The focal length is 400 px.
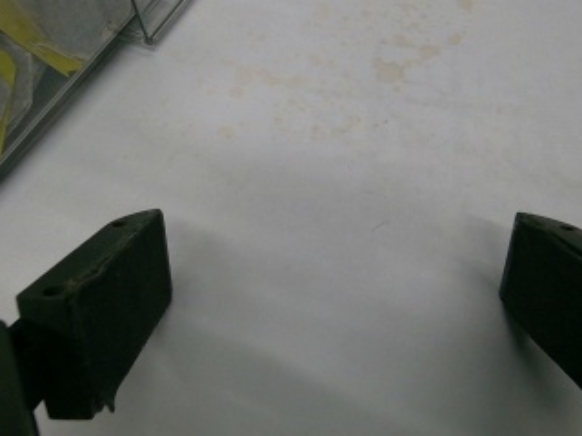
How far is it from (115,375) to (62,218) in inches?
2.05

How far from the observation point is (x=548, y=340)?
3.01 inches

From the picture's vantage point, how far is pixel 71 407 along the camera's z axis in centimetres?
6.2

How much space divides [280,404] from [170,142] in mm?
83

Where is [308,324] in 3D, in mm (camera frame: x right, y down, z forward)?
(4, 27, 100)

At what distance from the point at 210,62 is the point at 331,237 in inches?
3.09

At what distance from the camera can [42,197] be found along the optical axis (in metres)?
0.106

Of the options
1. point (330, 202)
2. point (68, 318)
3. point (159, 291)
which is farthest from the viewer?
point (330, 202)

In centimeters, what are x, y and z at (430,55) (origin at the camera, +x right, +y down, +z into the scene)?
(5.1, -5.9, 14.2)

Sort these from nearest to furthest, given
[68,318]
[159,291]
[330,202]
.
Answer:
1. [68,318]
2. [159,291]
3. [330,202]

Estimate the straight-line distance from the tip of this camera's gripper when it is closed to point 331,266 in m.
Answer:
0.008

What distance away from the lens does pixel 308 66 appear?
0.457ft

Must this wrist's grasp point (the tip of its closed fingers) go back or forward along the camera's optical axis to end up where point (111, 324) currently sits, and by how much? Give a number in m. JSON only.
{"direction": "back", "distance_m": 0.045}

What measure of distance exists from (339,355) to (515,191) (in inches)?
2.85

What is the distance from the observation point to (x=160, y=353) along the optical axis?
87mm

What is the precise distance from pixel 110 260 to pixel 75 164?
0.059 meters

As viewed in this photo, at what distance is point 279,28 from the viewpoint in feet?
0.485

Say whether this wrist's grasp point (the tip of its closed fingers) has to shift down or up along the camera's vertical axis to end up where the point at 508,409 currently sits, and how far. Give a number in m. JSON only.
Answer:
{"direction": "down", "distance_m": 0.039}

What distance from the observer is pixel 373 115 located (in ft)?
0.425

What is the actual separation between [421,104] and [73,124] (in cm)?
11.5

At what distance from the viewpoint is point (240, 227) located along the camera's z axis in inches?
4.43

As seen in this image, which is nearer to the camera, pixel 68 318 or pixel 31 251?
pixel 68 318

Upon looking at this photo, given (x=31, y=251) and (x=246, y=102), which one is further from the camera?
(x=246, y=102)

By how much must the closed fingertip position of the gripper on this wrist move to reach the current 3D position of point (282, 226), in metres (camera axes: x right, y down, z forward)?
(-0.015, -0.004, 0.000)

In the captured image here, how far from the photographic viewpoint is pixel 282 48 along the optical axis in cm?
14.3

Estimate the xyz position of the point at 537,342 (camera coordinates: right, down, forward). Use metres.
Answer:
(0.051, 0.026, 0.080)

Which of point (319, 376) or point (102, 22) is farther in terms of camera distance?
point (102, 22)
